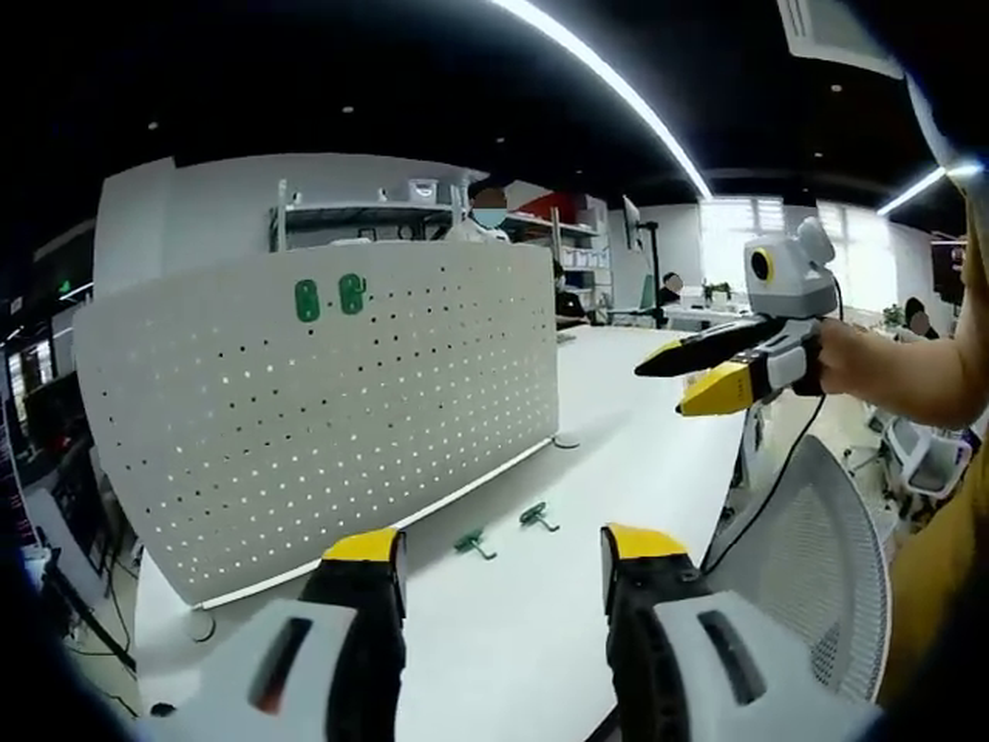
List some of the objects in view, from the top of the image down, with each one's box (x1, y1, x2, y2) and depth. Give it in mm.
1. black monitor: [623, 196, 643, 252], 1856 mm
2. white metal shelf: [270, 201, 600, 249], 1959 mm
3. white pegboard: [74, 241, 558, 604], 258 mm
4. green plastic hook: [338, 274, 366, 315], 320 mm
5. green plastic hook: [295, 278, 320, 323], 285 mm
6. green plastic hook: [519, 502, 559, 532], 412 mm
7. green plastic hook: [454, 529, 498, 561], 370 mm

